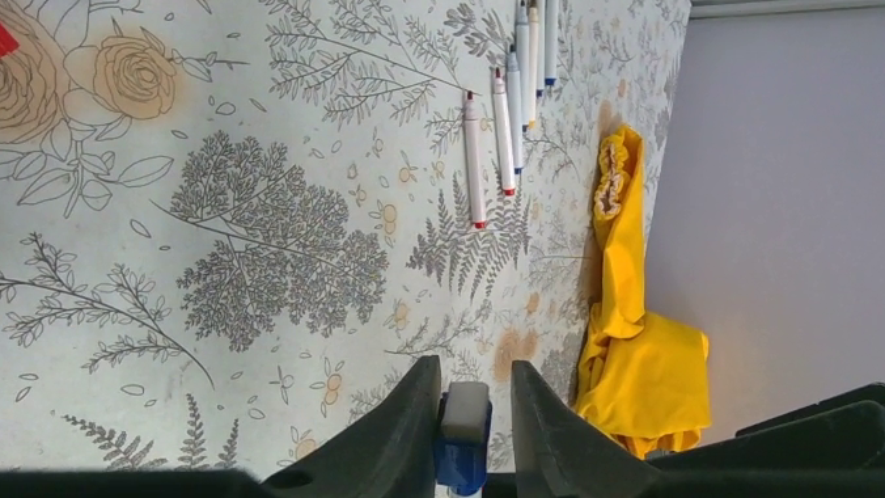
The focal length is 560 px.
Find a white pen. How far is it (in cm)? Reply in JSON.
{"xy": [478, 214], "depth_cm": 37.7}
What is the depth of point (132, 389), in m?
0.206
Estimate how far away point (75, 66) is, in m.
0.173
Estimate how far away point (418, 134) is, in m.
0.320
